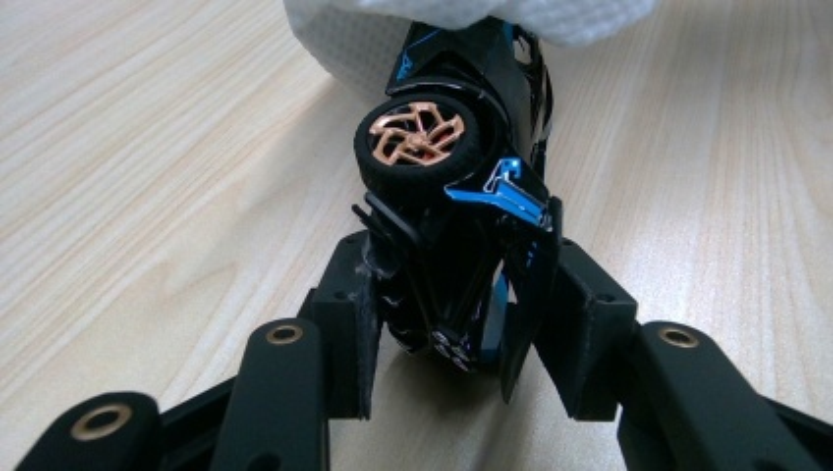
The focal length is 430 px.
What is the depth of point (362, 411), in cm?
7.5
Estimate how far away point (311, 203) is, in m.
0.15
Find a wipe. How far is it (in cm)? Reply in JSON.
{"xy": [350, 32], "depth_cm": 11.8}
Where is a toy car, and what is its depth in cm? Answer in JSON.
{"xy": [448, 144], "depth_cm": 7.8}
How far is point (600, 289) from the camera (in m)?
0.07
